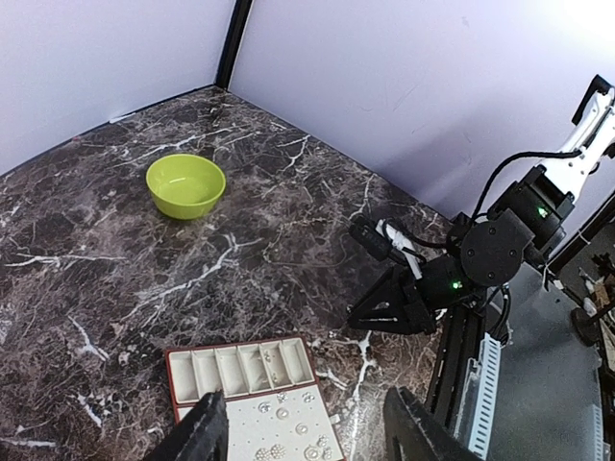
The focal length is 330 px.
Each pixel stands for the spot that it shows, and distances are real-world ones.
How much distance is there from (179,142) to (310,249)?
319mm

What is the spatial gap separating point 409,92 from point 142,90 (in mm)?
591

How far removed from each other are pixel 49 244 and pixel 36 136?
0.245 metres

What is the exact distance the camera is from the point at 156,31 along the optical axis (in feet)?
1.789

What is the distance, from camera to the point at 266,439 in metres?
0.271

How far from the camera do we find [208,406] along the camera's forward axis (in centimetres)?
7.9

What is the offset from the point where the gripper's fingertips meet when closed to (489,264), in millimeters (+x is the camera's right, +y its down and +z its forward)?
(159, -26, 156)

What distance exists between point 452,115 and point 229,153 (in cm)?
48.1

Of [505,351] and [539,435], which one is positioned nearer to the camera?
[539,435]

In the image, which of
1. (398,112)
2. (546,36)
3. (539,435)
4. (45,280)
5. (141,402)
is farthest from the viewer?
(398,112)

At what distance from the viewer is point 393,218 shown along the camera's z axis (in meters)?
0.626

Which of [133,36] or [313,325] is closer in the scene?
[313,325]

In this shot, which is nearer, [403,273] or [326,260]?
[403,273]

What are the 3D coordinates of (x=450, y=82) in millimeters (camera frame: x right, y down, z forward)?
(322, -319, 606)

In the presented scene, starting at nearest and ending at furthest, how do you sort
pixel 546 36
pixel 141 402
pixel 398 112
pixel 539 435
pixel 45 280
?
pixel 141 402
pixel 45 280
pixel 539 435
pixel 546 36
pixel 398 112

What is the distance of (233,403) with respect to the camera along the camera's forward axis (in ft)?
0.939

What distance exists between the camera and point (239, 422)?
276mm

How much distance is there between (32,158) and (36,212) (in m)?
0.168

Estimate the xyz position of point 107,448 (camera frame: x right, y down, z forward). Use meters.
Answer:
(-0.182, 0.205, 0.228)

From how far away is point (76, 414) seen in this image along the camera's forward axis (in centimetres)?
23.7

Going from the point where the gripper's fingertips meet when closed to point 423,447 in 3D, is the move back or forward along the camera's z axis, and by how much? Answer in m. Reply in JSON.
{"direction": "back", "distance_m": 0.034}

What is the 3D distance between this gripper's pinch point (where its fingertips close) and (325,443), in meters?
0.249

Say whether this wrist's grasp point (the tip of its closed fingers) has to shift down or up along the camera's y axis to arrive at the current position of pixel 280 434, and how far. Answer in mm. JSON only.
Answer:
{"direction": "down", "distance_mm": 143}

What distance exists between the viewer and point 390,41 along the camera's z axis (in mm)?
619

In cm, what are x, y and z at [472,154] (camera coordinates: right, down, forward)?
(39.0, -17.5, 66.2)

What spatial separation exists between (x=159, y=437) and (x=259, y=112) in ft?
2.275

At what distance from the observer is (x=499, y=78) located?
547 mm
